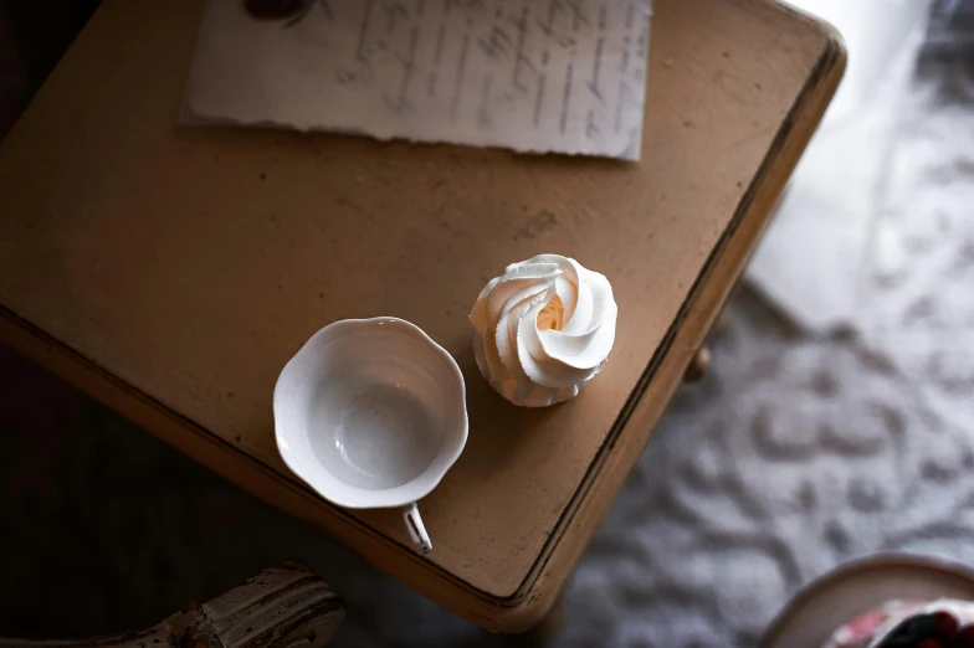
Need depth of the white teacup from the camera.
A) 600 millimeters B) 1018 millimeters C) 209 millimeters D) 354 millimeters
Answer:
A
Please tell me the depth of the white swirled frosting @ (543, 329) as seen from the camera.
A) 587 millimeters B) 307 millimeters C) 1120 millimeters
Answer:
A
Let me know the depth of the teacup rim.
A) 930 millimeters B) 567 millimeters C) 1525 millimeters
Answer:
B
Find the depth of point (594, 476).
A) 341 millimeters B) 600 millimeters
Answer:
B
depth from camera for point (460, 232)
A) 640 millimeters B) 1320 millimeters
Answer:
A
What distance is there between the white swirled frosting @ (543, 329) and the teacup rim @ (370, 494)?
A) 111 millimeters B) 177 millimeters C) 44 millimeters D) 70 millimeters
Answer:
A
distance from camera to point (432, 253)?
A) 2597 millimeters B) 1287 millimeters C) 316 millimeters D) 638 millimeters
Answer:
D
